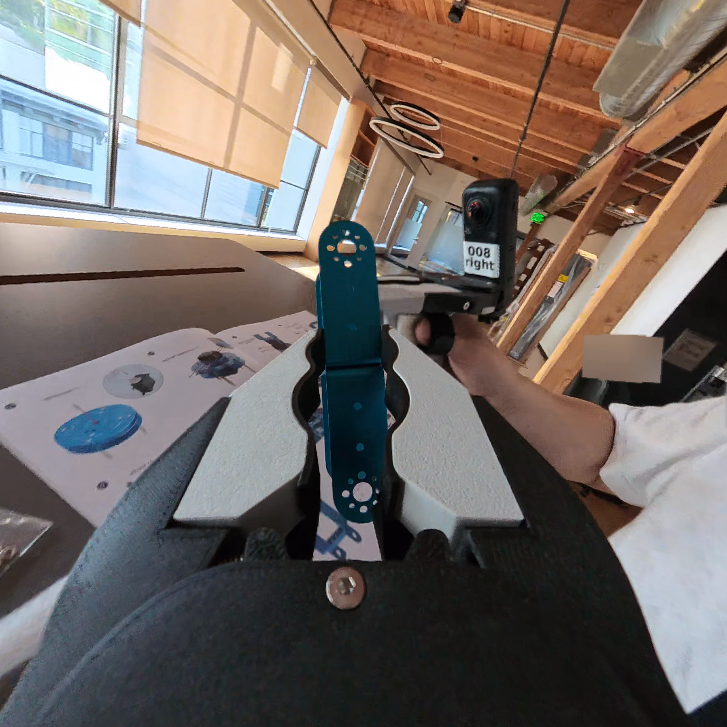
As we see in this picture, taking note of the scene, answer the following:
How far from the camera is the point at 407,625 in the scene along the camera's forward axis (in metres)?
0.05

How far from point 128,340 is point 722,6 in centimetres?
283.9

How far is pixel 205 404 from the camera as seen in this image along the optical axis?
10.67 inches

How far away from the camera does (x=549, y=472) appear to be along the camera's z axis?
0.07 metres

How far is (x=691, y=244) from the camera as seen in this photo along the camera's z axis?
4180 millimetres

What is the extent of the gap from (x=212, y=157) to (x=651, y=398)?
6147 mm

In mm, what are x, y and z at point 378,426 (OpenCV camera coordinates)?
(6, 27, 142)

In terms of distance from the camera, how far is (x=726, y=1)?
1544mm

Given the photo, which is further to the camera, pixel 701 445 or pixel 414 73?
pixel 414 73

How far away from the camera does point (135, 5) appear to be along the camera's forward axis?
2519 mm

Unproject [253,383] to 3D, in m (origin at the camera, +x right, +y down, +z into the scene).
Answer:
(-0.034, 0.006, 0.099)

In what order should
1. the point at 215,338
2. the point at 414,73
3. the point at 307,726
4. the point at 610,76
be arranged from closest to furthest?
the point at 307,726, the point at 215,338, the point at 610,76, the point at 414,73

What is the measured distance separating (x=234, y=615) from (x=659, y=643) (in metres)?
0.33

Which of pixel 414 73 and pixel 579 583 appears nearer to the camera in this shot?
pixel 579 583

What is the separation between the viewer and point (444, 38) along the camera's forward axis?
385.3 centimetres

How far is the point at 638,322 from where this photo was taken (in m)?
4.45

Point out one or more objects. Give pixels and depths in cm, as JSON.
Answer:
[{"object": "blue metal U-shaped bracket", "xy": [347, 308], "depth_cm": 13.7}]

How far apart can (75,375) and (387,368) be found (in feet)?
0.87
